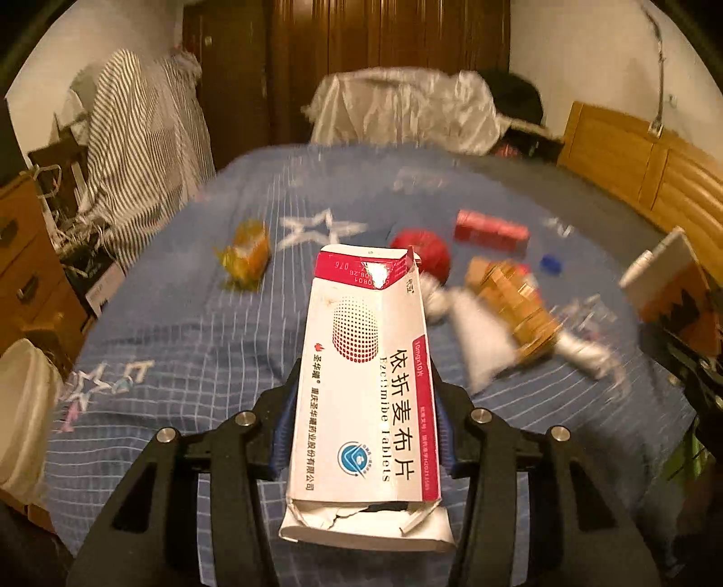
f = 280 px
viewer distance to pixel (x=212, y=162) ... 1813 millimeters
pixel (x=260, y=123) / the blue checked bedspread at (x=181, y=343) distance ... 2464 millimeters
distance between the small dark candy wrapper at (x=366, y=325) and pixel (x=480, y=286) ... no small dark candy wrapper visible
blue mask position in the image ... no blue mask visible
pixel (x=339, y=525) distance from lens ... 71 millimeters
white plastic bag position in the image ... (x=479, y=334)
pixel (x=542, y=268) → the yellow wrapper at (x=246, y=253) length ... 443 millimeters
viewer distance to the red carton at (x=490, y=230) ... 416 millimeters
